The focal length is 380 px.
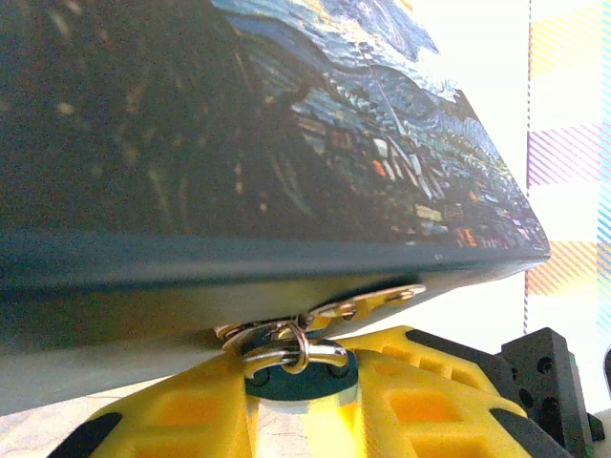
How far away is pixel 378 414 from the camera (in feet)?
0.20

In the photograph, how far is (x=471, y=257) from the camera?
0.09m

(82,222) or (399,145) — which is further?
(399,145)

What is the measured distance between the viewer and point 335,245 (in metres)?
0.06

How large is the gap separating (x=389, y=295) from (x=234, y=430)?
0.04m

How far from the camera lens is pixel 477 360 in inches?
5.24

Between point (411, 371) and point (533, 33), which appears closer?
point (411, 371)

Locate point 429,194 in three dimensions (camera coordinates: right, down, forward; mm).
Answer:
(30, -8, 87)

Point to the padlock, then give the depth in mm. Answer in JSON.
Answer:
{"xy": [298, 379], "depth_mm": 81}

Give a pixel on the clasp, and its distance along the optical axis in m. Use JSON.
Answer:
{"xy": [377, 299], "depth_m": 0.080}

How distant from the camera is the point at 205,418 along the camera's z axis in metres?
0.07

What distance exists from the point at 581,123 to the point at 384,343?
61.0 centimetres

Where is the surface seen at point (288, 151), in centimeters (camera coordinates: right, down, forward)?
(-0.2, -1.3, 6.3)

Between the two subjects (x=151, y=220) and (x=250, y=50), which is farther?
(x=250, y=50)

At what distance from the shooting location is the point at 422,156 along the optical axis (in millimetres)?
94

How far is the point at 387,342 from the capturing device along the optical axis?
0.13m

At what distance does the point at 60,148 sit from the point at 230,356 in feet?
0.20

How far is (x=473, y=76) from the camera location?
387 millimetres

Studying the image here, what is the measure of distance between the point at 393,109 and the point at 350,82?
0.59 inches
